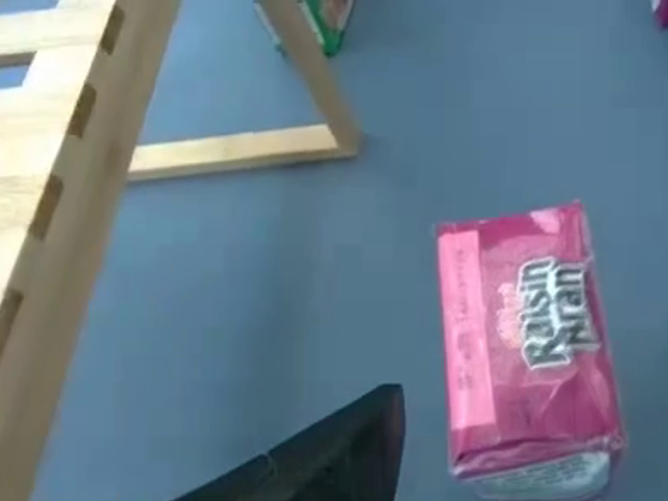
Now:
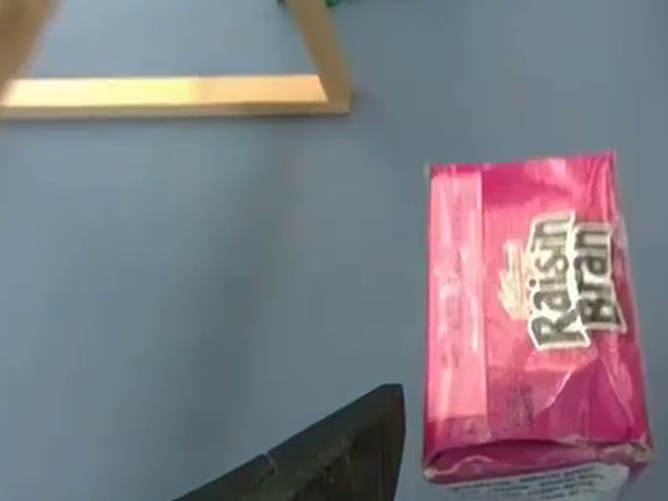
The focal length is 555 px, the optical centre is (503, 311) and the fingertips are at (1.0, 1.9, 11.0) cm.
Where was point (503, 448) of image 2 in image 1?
[510, 447]
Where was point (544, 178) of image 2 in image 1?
[527, 230]
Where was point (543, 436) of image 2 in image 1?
[539, 435]
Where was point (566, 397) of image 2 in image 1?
[555, 404]
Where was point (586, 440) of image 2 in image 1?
[573, 436]
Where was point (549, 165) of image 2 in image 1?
[531, 218]
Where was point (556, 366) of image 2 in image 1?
[546, 381]
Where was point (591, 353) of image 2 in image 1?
[573, 368]
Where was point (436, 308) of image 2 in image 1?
[451, 343]
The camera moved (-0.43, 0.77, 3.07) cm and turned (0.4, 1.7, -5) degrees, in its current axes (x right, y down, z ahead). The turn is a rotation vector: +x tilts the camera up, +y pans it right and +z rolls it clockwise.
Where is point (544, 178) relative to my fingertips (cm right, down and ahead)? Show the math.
Same point in image 1: (527, 230)
Lens distortion: small
With the camera's turn undone = (527, 230) rotated by (-0.4, -1.7, 5) degrees = (517, 236)
Disparity in y = 236 - 178 = 58 px
Pixels from centre = 236 - 311 = -75 px
Depth = (focal length * move down - pixels from centre * move ahead) / disparity = (555 * 0.77 - (-75) * 3.07) / 58 = (427.35 - (-230.25)) / 58 = 657.6 / 58 = 11.3 cm
Right of the camera = (x - centre x) * depth / focal length = (544 - 503) * 11.3 / 555 = 0.8 cm
Down from the camera = (y - centre y) * depth / focal length = (178 - 311) * 11.3 / 555 = -2.7 cm
Offset = (right, down, depth) - fingertips = (0.8, -2.7, 11.3) - (1.0, 1.9, 11.0) = (-0.2, -4.6, 0.3) cm
Between the fingers? no
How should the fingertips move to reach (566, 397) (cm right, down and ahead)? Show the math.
Same point in image 1: (555, 404)
Lens distortion: small
With the camera's turn undone = (555, 404) rotated by (-0.4, -1.7, 5) degrees = (530, 411)
Disparity in x = 530 - 566 = -36 px
Pixels from centre = 530 - 503 = 27 px
Depth = (focal length * move right - pixels from centre * move ahead) / disparity = (555 * (-0.43) - 27 * 3.07) / (-36) = (-238.65 - 82.89) / (-36) = -321.54 / (-36) = 8.9 cm
Right of the camera = (x - centre x) * depth / focal length = (566 - 503) * 8.9 / 555 = 1.0 cm
Down from the camera = (y - centre y) * depth / focal length = (397 - 311) * 8.9 / 555 = 1.4 cm
Offset = (right, down, depth) - fingertips = (1.0, 1.4, 8.9) - (1.0, 1.9, 11.0) = (0.0, -0.5, -2.1) cm
Between the fingers? maybe
